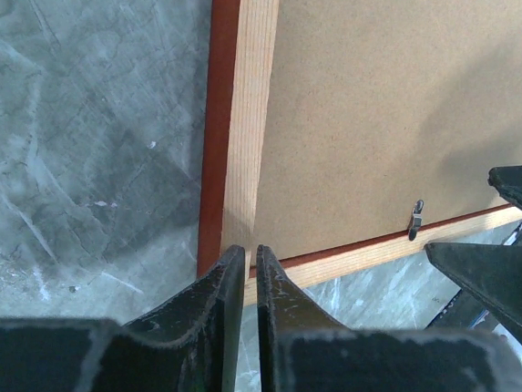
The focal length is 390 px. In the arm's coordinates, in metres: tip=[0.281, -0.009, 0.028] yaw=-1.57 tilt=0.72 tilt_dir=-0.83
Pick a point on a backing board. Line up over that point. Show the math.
Backing board: at (391, 92)
Spot straight below the gripper: (222, 227)
Offset right in the picture ≈ 0.081 m
Offset up in the picture ≈ 0.051 m
Picture right, in the arm's axes = (cos(yaw), sin(yaw)) = (cos(-1.57), sin(-1.57)) = (0.001, -1.000)
Picture up, in the arm's axes = (-sin(yaw), cos(yaw)) = (1.000, 0.001)
Move = offset right × picture right + offset up × picture up = 0.081 × (0.001, -1.000) + 0.051 × (1.000, 0.001) = (0.051, -0.081) m
Goal = tip + move = (0.281, -0.009) + (0.051, -0.081) = (0.332, -0.090) m
Length of the move = √(0.051² + (-0.081)²) = 0.096 m
Lined up already (within 0.02 m)? 0.096 ≥ 0.02, so no
